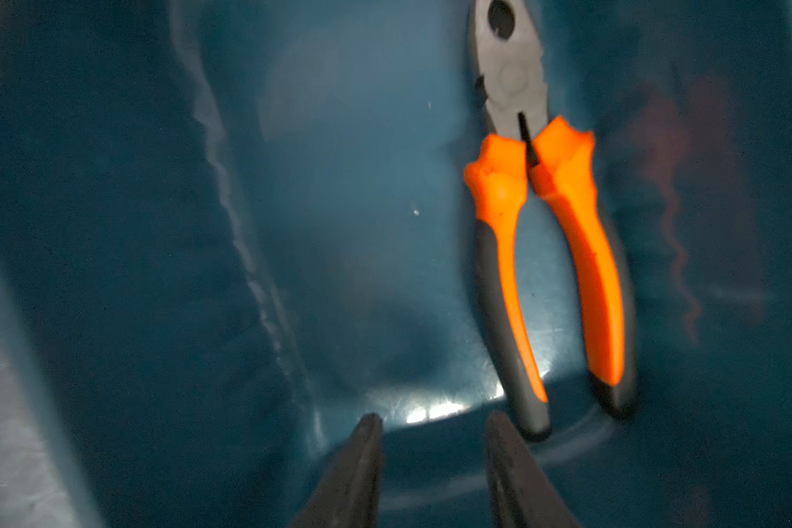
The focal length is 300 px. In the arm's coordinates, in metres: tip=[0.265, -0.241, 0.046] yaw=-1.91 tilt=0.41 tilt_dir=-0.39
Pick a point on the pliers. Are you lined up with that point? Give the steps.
Pliers: at (531, 144)
Where the gripper would land: (426, 384)
Offset right in the image ≈ 0.037 m
Offset up in the image ≈ 0.087 m
Image right, in the arm's axes = (cos(yaw), sin(yaw)) = (cos(-1.91), sin(-1.91)) = (-0.333, -0.943)
Image up, in the arm's axes = (-sin(yaw), cos(yaw)) = (0.943, -0.333)
Move = offset right × image right + offset up × image up = 0.037 × (-0.333, -0.943) + 0.087 × (0.943, -0.333) = (0.070, -0.064) m
Goal = tip + move = (0.265, -0.241) + (0.070, -0.064) = (0.335, -0.305) m
Distance to move = √(0.070² + (-0.064)²) = 0.095 m
Lined up (within 0.02 m)? 0.095 ≥ 0.02, so no
